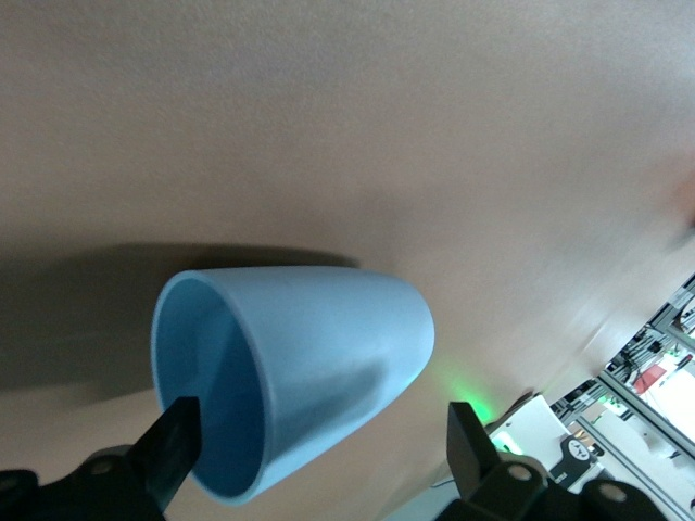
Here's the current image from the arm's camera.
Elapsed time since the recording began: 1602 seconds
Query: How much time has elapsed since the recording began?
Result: 1602 seconds
Query: Distance between the cup @ 316,363 and the spot at 34,85 please
Give it in inches.
Result: Approximately 4.0 inches
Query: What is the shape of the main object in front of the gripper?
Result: A hollow, tapered cylinder
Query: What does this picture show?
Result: A light-blue cup lies on its side on a smooth beige-grey surface in front of two black gripper fingers, with cluttered equipment in the background.
Query: Tell me the distance from the viewpoint to the spot at 41,194. Give it in inches.
Result: Approximately 4.5 inches
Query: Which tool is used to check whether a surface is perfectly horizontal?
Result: A spirit level
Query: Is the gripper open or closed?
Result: The gripper is open.
Query: So how far away from us is the spot at 677,150 in this picture, in inches?
Result: Approximately 15.8 inches
